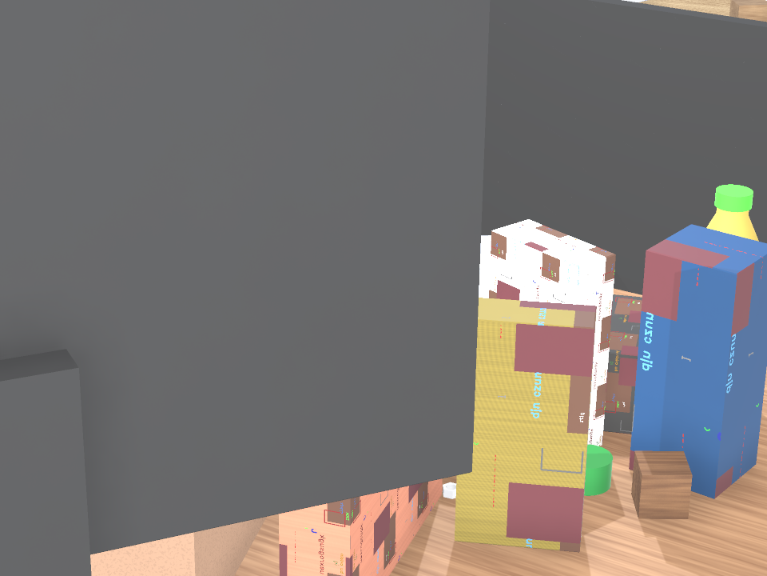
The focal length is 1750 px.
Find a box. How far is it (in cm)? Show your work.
Location: (702, 354)
Endpoints: (692, 490), (712, 229)
Span in pixels = sqrt((712 - 692)**2 + (490 - 229)**2) = 262 px
Physical span ~ 20.3 cm
Depth = focal length * physical span / span in pixels = 1750 * 20.3 / 262 = 135.6 cm
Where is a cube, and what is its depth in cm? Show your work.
Location: (661, 485)
Endpoints: (661, 451), (661, 518)
Span in pixels = 518 - 451 = 67 px
Physical span ~ 5.1 cm
Depth = focal length * physical span / span in pixels = 1750 * 5.1 / 67 = 133.2 cm
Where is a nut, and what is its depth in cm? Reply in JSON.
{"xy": [449, 490], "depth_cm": 134.3}
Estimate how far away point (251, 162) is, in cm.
93.6
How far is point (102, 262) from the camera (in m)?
0.920
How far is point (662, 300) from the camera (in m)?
1.322
